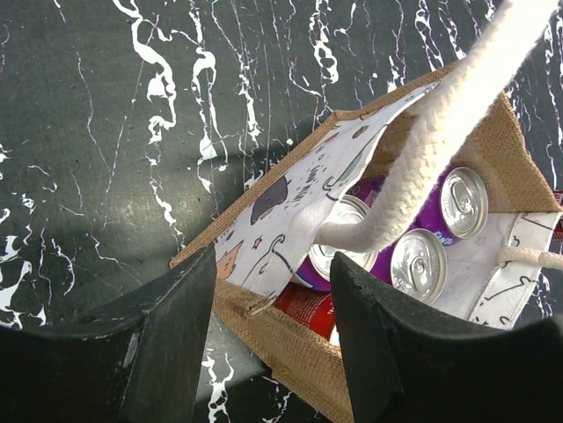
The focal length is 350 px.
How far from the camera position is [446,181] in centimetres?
24.7

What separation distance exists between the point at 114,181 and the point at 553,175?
0.611 meters

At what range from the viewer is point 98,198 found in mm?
252

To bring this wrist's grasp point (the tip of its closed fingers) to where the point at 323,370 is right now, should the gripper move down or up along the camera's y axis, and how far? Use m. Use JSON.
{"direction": "down", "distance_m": 0.065}

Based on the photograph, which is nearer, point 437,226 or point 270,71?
point 437,226

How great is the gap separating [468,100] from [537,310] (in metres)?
0.561

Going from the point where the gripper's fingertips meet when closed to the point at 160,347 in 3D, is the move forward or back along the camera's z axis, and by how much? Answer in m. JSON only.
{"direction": "back", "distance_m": 0.070}

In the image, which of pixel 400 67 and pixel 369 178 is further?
pixel 400 67

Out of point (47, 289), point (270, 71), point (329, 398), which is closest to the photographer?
point (329, 398)

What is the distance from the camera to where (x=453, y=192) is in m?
0.249

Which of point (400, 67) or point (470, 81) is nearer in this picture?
point (470, 81)

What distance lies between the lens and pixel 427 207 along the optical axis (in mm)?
249

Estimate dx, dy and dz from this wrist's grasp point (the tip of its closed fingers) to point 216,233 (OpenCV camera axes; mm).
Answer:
(-46, -2, 135)

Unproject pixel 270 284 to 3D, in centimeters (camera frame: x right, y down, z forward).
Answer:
(-0.2, 3.1, 15.4)

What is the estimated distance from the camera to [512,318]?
0.214m

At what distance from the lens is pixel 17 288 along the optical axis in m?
0.228

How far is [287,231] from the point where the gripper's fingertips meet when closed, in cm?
2.8

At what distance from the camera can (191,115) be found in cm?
28.5

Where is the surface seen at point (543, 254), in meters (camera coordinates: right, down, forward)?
(0.179, 0.027, 0.227)

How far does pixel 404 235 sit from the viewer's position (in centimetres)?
22.8

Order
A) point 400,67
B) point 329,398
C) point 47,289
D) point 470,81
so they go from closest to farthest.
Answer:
1. point 470,81
2. point 329,398
3. point 47,289
4. point 400,67

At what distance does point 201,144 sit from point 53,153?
4.23 inches

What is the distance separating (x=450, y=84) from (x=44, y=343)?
84mm

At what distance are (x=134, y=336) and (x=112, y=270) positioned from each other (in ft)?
0.695

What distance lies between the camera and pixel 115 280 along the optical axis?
0.254 meters

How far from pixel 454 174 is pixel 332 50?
0.606ft

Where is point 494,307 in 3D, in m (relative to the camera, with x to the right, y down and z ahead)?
(0.145, 0.061, 0.225)
